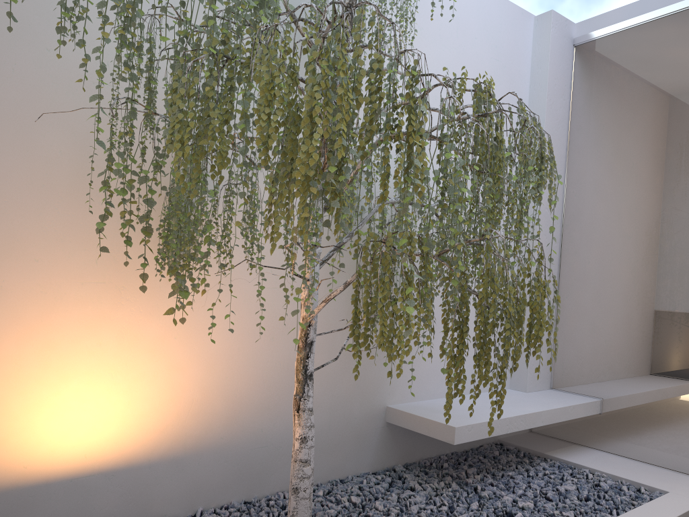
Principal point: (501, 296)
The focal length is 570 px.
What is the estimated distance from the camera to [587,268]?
14.4 ft

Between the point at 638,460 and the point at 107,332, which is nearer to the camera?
the point at 107,332

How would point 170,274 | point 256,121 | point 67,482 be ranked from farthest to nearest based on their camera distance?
point 67,482 → point 170,274 → point 256,121

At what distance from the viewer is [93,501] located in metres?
2.57

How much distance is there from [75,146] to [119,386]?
1.08 meters

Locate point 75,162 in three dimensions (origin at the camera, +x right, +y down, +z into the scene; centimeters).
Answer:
(-187, -58, 245)

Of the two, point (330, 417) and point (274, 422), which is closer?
point (274, 422)

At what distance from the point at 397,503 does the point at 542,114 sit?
9.72ft

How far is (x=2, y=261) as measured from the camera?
7.55 feet

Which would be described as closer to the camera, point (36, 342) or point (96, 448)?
point (36, 342)

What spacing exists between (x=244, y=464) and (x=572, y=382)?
2.40 m

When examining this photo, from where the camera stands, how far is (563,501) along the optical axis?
3.28 meters

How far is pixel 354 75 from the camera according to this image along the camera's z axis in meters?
1.70

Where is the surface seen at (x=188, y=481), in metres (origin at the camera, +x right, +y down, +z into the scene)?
(-1.57, 0.93, 2.85)

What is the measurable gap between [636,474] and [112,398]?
3002mm

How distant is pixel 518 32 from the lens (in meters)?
4.37

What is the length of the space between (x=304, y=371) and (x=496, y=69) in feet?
8.89

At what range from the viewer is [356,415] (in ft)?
11.6

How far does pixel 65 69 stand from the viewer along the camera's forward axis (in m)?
2.41

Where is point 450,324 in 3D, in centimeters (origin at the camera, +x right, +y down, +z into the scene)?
(-38, 20, 404)

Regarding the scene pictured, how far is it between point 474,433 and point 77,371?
1963 millimetres

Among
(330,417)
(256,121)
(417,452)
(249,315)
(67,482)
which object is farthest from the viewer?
(417,452)

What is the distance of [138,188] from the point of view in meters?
2.44
